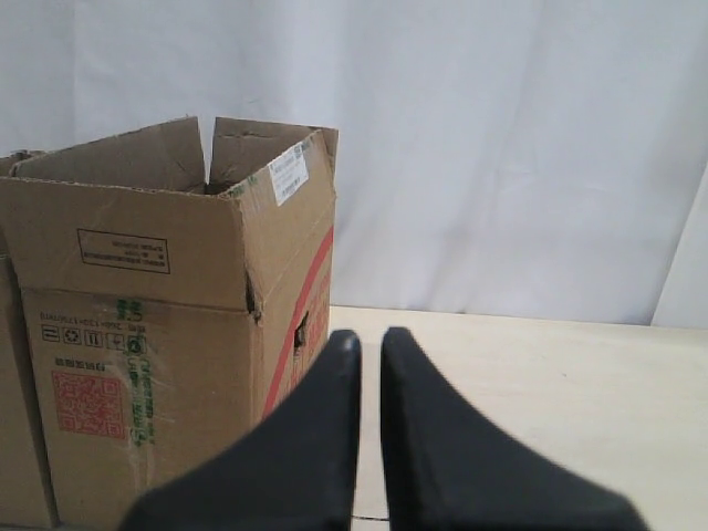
Could you estimate how far the cardboard box at <145, 332> is from the camera?
About 10.7 in.
Could you estimate how far pixel <86, 233> is from the camera?
About 9.9 in.
Could you estimate how far pixel <592, 231> is from the camera?
About 25.7 in.
Could you estimate how far pixel <523, 237> is from the camera?
About 25.9 in.
Could you estimate how far pixel <649, 270> is from the camera?
About 26.4 in.
Could you estimate how far pixel <237, 351> is from the camera?
About 10.6 in.
How far off is pixel <527, 187> from whoever took this picture?
About 24.9 in.
